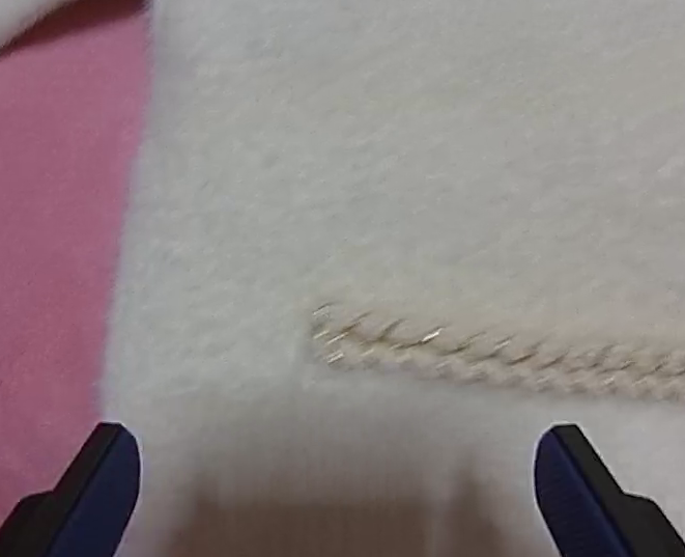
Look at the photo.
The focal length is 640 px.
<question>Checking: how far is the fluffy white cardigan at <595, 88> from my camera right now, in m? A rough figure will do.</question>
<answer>About 0.17 metres</answer>
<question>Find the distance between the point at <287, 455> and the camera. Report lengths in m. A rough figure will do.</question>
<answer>About 0.18 metres</answer>
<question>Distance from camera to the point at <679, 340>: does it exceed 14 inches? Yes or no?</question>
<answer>No</answer>
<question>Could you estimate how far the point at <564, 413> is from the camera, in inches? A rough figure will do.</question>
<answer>About 6 inches</answer>
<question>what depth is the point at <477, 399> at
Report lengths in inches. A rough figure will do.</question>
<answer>About 7 inches</answer>
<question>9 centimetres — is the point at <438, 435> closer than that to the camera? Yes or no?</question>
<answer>No</answer>
